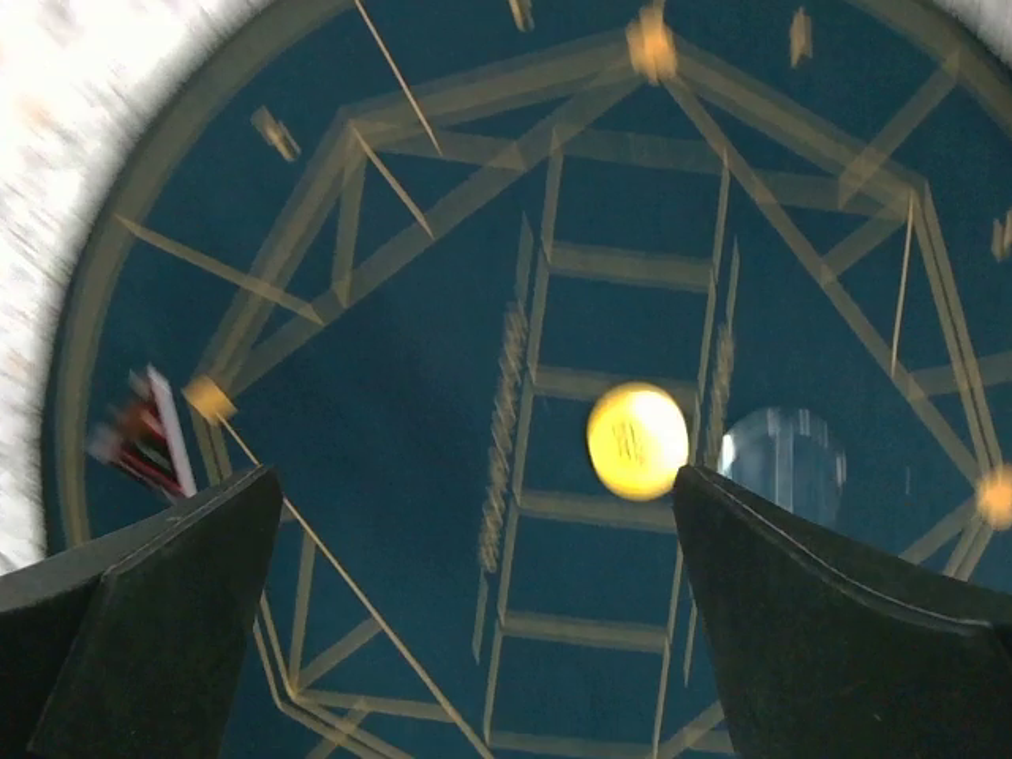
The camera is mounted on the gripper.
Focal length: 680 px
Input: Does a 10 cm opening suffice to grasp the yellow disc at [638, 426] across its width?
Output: Yes
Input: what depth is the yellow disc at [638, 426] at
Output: 34.7 cm
